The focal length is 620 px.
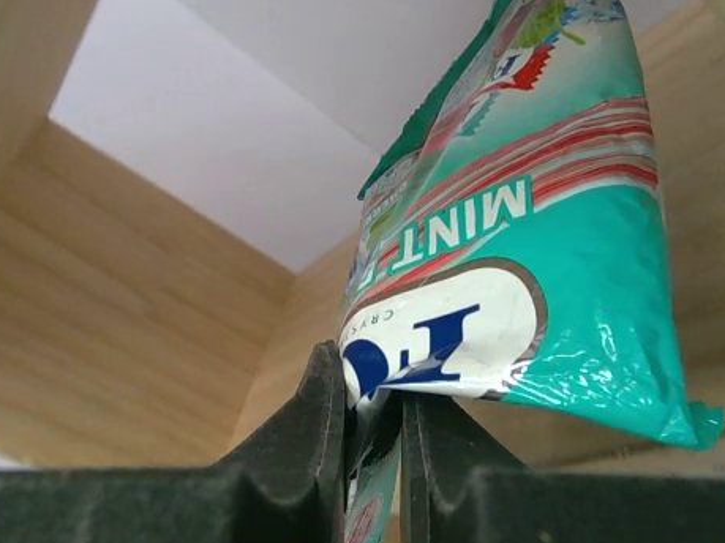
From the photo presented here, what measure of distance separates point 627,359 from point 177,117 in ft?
1.933

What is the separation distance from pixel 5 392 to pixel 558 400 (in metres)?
0.340

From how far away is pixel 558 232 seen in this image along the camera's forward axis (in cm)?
10.0

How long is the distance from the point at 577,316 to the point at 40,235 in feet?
1.226

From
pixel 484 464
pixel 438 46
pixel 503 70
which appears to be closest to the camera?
pixel 484 464

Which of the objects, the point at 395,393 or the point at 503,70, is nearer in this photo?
the point at 395,393

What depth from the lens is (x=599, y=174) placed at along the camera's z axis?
10.2cm

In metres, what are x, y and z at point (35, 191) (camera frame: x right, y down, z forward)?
(-0.204, -0.050, 0.393)

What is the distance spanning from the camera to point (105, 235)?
0.409 metres

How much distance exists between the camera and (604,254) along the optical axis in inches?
3.69

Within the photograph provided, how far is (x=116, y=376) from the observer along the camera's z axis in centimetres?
37.8

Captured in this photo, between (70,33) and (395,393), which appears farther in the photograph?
(70,33)

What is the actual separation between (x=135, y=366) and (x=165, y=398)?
2.7 cm

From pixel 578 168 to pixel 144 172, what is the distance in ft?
1.789

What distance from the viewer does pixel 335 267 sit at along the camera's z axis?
1.407 feet

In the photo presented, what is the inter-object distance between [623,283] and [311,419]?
5.2 cm

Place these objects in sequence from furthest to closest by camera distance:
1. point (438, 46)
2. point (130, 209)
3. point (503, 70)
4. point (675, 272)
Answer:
point (438, 46) > point (130, 209) > point (675, 272) > point (503, 70)

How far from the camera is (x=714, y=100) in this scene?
21.3 cm

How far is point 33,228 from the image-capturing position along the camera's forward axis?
1.259 ft

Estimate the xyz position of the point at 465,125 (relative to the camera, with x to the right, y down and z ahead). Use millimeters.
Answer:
(22, -31, 131)

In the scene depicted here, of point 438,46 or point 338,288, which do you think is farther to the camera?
point 438,46

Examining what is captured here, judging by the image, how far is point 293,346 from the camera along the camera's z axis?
16.23 inches

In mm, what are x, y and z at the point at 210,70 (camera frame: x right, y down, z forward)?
(-151, -201, 628)
